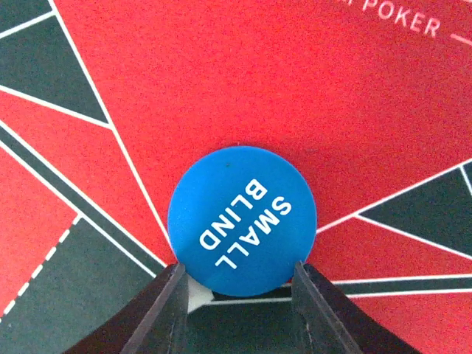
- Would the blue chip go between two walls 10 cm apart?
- Yes.
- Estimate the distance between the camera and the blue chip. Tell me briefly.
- Estimated at 9.2 cm.
